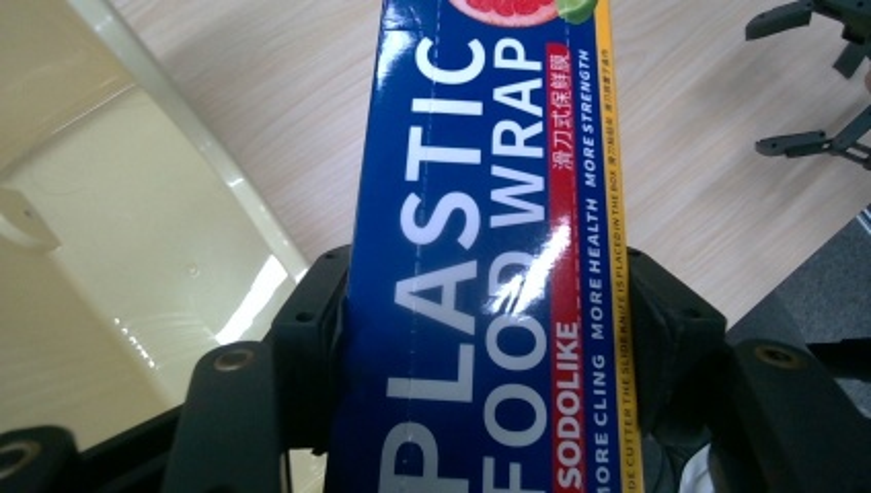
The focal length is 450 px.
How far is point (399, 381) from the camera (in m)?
0.08
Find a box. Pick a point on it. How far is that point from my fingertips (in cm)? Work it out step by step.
Where the fingertips would meet: pixel (473, 276), depth ~ 11.4 cm
Box: pixel (487, 403), depth ~ 8.0 cm
Forward = object depth - fingertip depth = 8.0 - 11.4 = -3.4 cm
Right of the fingertips ~ 0.0 cm
Down from the fingertips ~ 2.1 cm
Distance = sqrt(forward**2 + right**2 + down**2) = sqrt((-3.4)**2 + 0.0**2 + 2.1**2) = 4.0 cm
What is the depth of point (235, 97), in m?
0.35
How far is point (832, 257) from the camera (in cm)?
101.1
